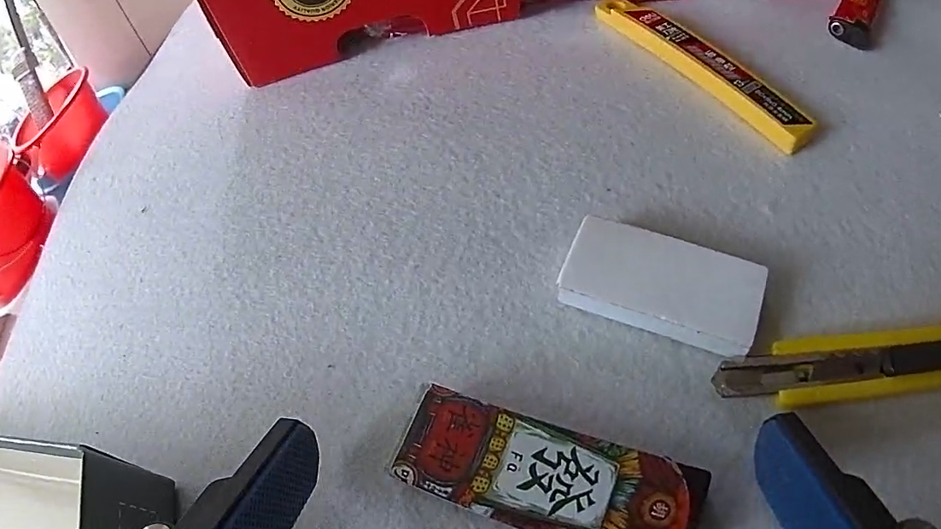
How much length does the white block at (668, 287) have?
1.9 inches
Tell me how far into the scene the yellow utility knife at (872, 363) sits, measured from the camera.
4.3 inches
In this image, which is closer: the red lighter or the white block at (668, 287)?
the white block
